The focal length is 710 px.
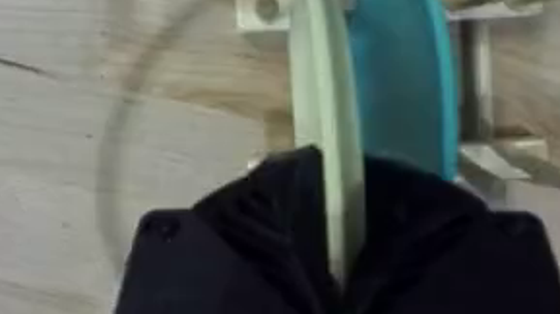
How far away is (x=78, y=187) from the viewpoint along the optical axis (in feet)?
1.008

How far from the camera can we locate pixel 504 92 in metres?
0.303

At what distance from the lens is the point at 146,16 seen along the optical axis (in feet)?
0.973

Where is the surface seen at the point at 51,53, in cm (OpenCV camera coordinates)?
(-9.4, -4.3, 29.9)

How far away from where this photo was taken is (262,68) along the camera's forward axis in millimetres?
300

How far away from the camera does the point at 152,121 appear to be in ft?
0.995

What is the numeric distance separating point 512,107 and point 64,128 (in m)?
0.191

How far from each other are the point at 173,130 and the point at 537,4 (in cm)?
16.1

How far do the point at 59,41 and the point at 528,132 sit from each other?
204 millimetres

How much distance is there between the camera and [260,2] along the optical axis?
0.930ft

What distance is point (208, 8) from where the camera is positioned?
0.296 metres

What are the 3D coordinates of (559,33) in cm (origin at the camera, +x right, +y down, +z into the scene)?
(12.2, -5.4, 29.9)

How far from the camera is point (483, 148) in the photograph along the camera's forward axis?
0.296 m

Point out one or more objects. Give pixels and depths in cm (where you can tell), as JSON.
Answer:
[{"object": "darker teal plate", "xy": [398, 49]}, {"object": "pale cream-yellow plate", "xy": [324, 68]}, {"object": "small wooden dish rack", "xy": [504, 157], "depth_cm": 29.5}]
